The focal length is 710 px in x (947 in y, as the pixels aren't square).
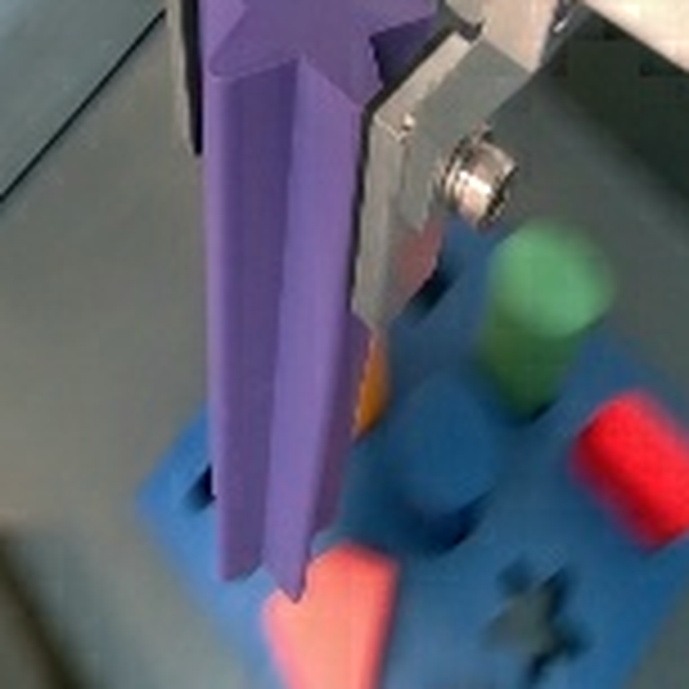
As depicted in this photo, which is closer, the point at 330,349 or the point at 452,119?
the point at 452,119

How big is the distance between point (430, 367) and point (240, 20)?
0.942 feet

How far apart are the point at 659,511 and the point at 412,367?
5.19 inches

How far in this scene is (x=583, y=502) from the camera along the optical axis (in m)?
0.37

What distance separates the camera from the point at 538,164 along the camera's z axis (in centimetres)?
47.4

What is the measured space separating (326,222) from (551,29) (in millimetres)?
47

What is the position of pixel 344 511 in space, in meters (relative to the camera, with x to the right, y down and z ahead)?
(-0.001, 0.067, 0.380)

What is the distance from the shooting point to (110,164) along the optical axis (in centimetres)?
49.9

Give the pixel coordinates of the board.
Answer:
(385, 677)

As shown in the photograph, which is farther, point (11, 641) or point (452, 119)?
point (11, 641)

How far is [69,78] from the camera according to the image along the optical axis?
1.642 ft

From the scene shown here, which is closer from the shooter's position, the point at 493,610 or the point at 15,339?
the point at 493,610

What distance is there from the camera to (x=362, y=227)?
122 mm

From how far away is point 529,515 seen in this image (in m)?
0.37

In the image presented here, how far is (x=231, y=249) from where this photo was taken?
0.14m

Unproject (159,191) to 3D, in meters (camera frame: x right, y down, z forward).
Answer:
(-0.132, -0.082, 0.491)

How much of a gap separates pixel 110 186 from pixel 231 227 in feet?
1.30

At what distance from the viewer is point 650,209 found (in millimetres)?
461
